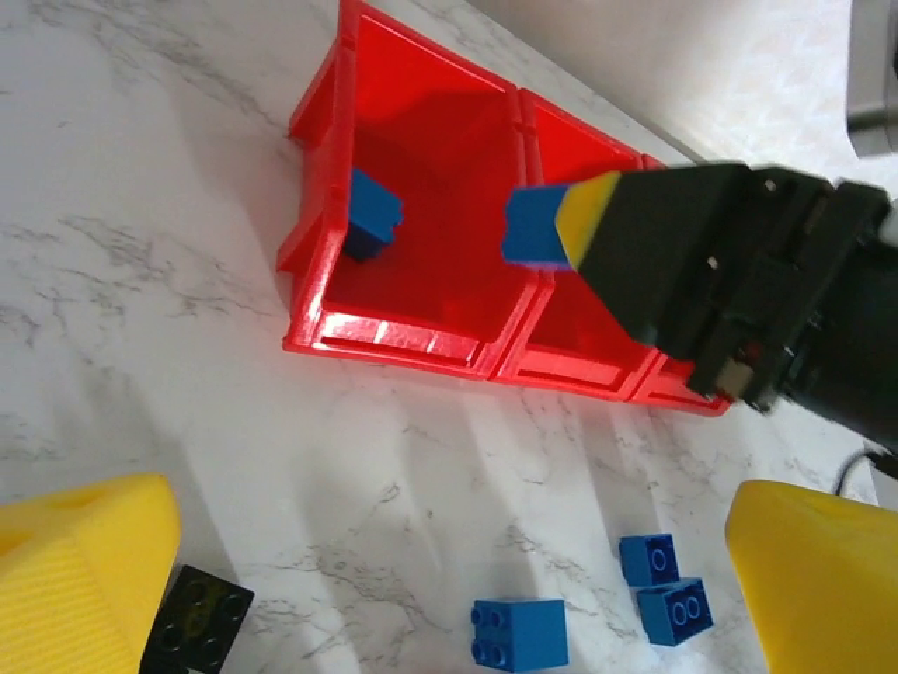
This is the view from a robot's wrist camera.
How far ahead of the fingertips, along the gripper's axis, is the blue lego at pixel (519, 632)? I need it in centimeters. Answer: 9.8 centimeters.
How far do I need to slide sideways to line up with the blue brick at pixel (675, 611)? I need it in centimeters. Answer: Right: 14.7 centimeters.
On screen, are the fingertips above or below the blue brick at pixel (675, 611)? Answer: Above.
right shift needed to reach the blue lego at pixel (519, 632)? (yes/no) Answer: Yes.
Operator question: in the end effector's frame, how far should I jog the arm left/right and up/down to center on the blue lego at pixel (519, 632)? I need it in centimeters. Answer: Right: 3.4 centimeters, down: 19.3 centimeters.
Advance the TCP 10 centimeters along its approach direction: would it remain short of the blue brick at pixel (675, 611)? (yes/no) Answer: Yes.
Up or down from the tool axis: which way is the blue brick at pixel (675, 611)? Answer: Down.
